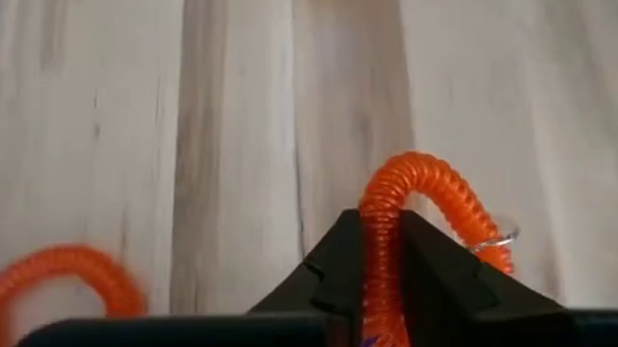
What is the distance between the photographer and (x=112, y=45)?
0.564 ft

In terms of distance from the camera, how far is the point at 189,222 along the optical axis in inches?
5.99

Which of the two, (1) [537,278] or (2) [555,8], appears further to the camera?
(2) [555,8]

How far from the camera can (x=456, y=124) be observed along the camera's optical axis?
149 millimetres

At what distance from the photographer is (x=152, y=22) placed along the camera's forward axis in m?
0.173

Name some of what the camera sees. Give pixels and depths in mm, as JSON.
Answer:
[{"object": "orange keychain", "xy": [419, 172], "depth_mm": 123}]

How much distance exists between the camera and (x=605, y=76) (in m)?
0.147

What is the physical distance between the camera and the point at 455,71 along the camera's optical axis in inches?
6.07

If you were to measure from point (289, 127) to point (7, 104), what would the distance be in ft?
0.369

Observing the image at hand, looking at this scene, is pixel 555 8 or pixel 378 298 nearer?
pixel 378 298

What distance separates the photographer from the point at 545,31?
15.4 cm

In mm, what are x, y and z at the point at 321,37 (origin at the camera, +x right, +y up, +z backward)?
(5, 54, -163)

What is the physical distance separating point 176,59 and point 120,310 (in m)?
0.094

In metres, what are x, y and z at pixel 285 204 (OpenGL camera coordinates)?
(-0.008, -0.011, -0.150)

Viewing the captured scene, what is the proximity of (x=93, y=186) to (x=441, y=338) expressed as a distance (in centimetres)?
13.7

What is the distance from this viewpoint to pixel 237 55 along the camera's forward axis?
165 mm

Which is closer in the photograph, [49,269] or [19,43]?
[49,269]

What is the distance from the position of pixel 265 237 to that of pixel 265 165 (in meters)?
0.026
